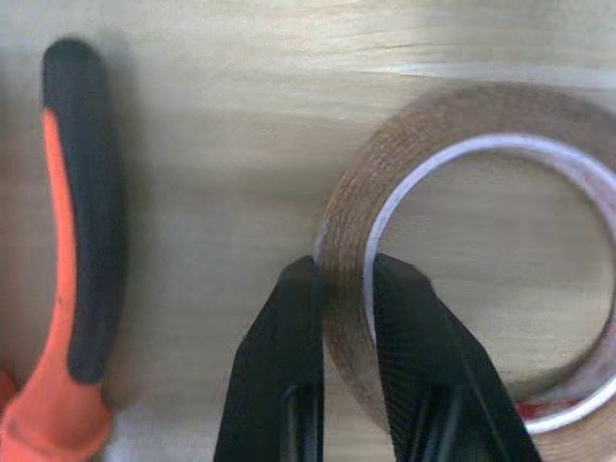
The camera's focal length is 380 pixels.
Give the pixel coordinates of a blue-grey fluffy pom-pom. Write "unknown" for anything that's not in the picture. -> unknown
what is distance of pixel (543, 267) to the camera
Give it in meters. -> ~0.107 meters.
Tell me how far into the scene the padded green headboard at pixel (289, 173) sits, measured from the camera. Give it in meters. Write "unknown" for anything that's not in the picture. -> unknown
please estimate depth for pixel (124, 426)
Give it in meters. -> ~0.107 meters.
